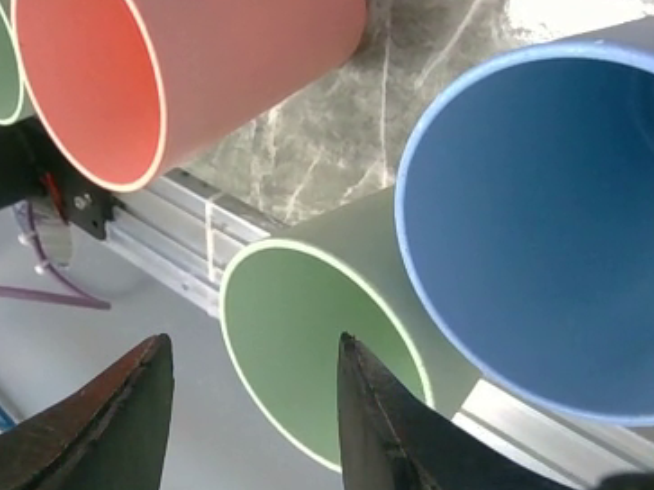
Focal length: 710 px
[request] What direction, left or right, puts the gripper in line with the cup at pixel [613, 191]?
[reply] right
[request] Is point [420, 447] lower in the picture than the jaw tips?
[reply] yes
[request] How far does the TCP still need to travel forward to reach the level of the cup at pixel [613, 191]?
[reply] about 0.084 metres
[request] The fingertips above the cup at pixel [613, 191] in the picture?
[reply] no
